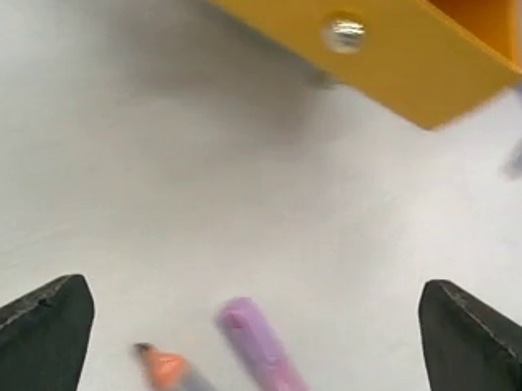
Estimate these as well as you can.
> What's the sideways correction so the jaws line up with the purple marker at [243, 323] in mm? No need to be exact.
left by 16 millimetres
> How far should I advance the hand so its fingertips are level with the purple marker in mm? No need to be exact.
122 millimetres
